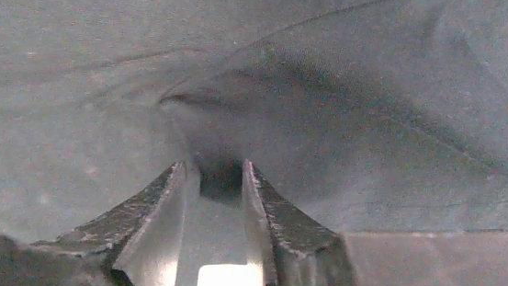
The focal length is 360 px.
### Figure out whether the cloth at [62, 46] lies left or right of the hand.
left

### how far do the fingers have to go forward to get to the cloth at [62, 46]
1.1 in

